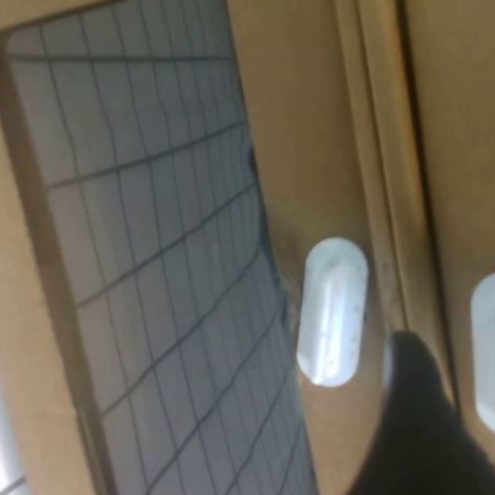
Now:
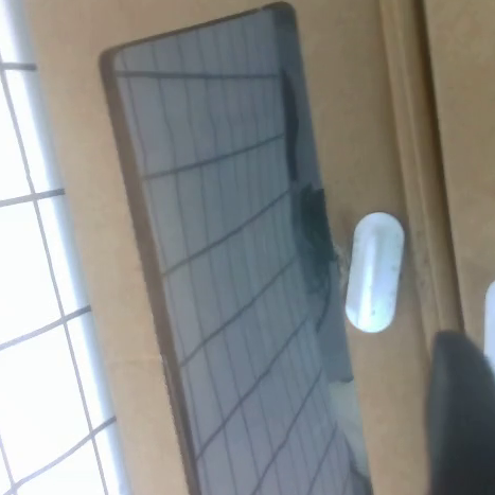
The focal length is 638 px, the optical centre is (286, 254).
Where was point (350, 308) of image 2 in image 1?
[302, 356]
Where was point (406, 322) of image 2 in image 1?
[372, 375]
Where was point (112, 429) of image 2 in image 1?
[24, 490]
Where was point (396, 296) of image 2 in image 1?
[360, 341]
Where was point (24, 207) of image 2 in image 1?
out of view
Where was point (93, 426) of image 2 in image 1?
out of view
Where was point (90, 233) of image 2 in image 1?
out of view
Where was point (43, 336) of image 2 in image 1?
out of view
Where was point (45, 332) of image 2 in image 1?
out of view
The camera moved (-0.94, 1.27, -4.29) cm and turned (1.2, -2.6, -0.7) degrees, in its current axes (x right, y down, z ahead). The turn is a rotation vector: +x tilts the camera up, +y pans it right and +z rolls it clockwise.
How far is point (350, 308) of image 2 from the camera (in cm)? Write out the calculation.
In image 1: (302, 356)
Lens distortion: small
With the camera's turn undone = (302, 356) rotated by (-1.2, 2.6, 0.7) degrees = (330, 370)
Disparity in y = 370 - 308 = 62 px
Pixels from centre = 370 - 254 = 116 px
Depth = (focal length * move down - pixels from centre * move ahead) / disparity = (638 * 1.27 - 116 * (-4.29)) / 62 = (810.26 - (-497.64)) / 62 = 1307.9 / 62 = 21.1 cm
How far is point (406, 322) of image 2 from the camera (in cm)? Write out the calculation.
In image 1: (372, 375)
Lens distortion: small
With the camera's turn undone = (372, 375) rotated by (-1.2, 2.6, 0.7) degrees = (401, 391)
Disparity in y = 391 - 322 = 69 px
Pixels from centre = 391 - 254 = 137 px
Depth = (focal length * move down - pixels from centre * move ahead) / disparity = (638 * 1.27 - 137 * (-4.29)) / 69 = (810.26 - (-587.73)) / 69 = 1397.99 / 69 = 20.3 cm
